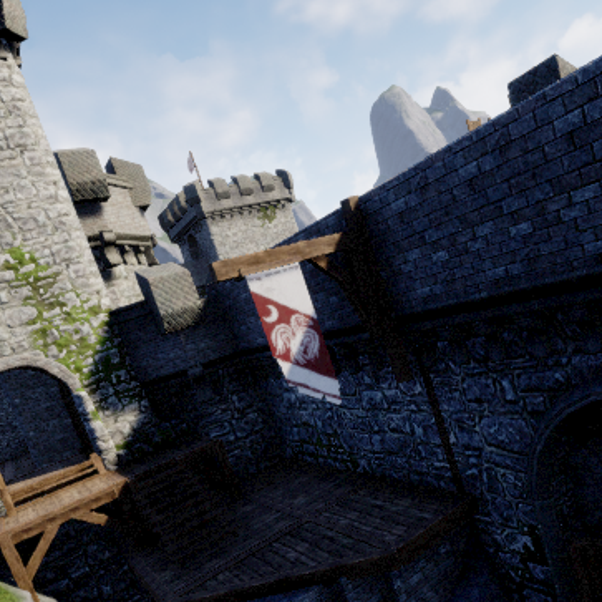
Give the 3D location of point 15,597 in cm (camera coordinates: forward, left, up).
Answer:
(1350, 685, -737)

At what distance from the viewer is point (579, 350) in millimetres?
8010

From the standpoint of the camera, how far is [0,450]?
32.7 m

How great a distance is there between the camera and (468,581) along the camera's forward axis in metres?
10.9

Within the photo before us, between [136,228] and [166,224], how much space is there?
37.6 metres

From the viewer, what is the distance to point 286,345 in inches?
387

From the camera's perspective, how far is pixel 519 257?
8.08 metres

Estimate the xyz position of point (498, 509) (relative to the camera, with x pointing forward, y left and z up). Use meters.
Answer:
(10.55, -4.32, -4.57)

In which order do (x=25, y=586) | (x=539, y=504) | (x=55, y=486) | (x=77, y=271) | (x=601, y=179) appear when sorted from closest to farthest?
(x=601, y=179)
(x=539, y=504)
(x=25, y=586)
(x=55, y=486)
(x=77, y=271)

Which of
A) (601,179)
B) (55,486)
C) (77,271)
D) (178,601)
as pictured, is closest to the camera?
(601,179)

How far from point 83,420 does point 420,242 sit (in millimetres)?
13177

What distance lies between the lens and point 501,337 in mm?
9322

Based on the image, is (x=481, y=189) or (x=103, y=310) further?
(x=103, y=310)

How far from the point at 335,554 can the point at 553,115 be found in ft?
30.1

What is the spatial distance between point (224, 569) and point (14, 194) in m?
13.2

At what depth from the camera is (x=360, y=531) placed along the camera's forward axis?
11316mm

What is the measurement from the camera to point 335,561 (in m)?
10.4

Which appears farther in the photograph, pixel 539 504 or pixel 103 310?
pixel 103 310

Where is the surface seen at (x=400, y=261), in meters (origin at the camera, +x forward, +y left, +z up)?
(10.61, -2.06, 0.75)

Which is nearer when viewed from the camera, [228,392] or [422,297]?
[422,297]

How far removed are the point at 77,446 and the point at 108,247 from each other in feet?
29.4

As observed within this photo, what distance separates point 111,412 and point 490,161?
49.1 ft

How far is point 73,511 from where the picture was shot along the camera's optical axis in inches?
593
